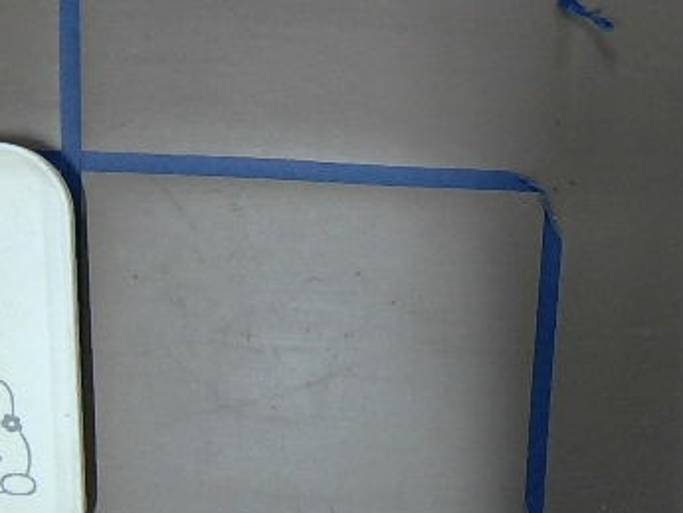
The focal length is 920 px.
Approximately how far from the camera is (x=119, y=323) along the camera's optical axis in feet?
1.600

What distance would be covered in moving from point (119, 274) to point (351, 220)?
12.1 centimetres

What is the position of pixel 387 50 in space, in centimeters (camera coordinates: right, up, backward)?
(2.2, 10.0, -44.1)

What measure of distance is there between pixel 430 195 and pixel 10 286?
217 millimetres

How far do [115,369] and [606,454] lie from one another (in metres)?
0.256

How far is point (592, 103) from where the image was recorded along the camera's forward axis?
17.02 inches

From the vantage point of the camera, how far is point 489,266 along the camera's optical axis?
17.94 inches

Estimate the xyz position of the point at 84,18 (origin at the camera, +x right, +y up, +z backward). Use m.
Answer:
(-0.123, 0.115, -0.458)

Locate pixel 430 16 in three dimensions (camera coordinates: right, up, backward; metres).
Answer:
(0.042, 0.115, -0.435)

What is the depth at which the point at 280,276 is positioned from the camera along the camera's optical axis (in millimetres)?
472

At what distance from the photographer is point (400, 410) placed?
0.477m

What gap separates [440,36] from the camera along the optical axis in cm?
43.6

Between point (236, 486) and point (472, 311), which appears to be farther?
point (236, 486)

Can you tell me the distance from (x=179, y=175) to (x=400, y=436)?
17.4cm

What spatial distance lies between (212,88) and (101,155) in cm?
6.5

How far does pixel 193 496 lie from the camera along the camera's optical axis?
0.502 m

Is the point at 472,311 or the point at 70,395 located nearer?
the point at 472,311

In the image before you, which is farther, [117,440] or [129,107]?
[117,440]

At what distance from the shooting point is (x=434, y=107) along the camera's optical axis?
44.4 cm

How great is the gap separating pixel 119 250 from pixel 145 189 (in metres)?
0.034

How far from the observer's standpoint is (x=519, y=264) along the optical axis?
0.453m
